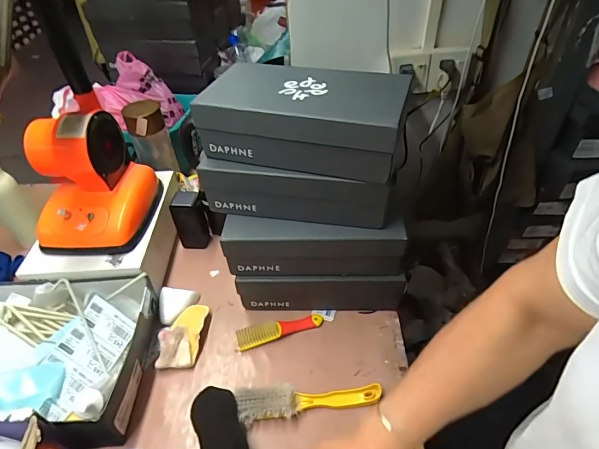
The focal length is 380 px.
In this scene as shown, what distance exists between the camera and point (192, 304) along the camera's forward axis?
73.6 cm

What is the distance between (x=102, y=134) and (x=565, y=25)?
950mm

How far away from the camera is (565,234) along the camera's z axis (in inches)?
11.94

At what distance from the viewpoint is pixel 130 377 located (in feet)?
1.985

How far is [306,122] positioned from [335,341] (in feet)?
1.270

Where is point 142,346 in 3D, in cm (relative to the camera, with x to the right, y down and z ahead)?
(-27.0, 21.0, 65.6)

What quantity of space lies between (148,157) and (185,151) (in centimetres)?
9.2

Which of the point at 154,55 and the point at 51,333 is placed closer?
the point at 51,333

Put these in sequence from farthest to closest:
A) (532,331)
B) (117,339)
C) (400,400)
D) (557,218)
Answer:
1. (557,218)
2. (117,339)
3. (400,400)
4. (532,331)

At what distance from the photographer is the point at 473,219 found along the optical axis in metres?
1.117

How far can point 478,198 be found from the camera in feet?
3.428

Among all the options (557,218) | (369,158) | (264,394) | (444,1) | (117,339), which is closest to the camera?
(369,158)

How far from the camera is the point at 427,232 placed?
3.827 feet

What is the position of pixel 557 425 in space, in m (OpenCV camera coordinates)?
(0.179, 0.139, 0.264)

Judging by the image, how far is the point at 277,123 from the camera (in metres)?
0.527

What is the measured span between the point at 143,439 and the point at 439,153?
32.63 inches

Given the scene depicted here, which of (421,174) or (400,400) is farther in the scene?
(421,174)

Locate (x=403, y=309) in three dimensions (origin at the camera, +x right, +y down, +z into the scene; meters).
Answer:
(0.297, 0.244, 1.093)

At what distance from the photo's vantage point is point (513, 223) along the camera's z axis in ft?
3.710

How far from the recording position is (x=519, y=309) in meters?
0.341

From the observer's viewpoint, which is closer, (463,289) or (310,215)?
(310,215)

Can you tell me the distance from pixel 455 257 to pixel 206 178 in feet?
3.191

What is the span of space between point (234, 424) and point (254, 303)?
0.215m
